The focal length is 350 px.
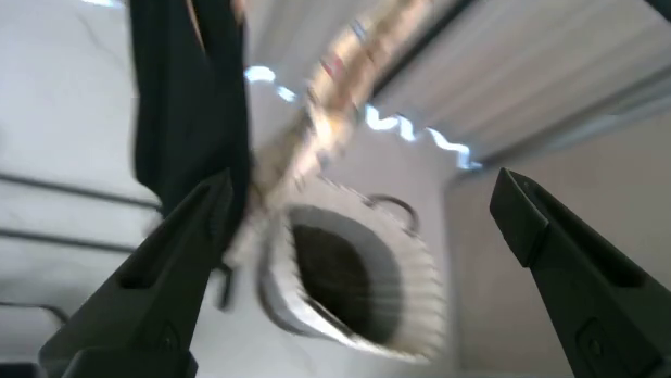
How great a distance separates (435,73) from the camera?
4.196 ft

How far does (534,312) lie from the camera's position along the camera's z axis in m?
1.18

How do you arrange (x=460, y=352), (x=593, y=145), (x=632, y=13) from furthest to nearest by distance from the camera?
(x=460, y=352) → (x=593, y=145) → (x=632, y=13)

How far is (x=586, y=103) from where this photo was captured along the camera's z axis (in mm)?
1201

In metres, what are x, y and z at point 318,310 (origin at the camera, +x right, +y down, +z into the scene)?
(-0.034, 0.248, 0.718)

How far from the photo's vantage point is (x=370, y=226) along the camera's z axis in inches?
39.15

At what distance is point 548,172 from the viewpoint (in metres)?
1.26

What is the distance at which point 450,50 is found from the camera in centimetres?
116.8

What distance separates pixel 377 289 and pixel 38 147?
3.495 ft

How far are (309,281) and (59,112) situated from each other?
36.23 inches

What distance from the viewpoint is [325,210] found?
0.99m

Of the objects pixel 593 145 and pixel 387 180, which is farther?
pixel 387 180

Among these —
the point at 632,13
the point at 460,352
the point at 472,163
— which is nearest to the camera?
the point at 632,13

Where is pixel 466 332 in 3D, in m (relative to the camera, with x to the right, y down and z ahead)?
(0.519, 0.569, 1.377)

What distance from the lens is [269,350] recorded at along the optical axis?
1.09 m

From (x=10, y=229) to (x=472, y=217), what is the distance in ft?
5.08

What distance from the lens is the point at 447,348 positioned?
1391 mm

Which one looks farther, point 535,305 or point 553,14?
point 535,305

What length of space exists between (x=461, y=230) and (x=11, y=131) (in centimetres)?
159.6

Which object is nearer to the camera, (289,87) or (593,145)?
(593,145)

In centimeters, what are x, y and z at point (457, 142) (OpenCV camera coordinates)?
(58.4, -22.2, 166.7)

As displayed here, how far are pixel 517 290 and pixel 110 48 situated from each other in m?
1.65

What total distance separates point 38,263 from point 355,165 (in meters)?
1.08
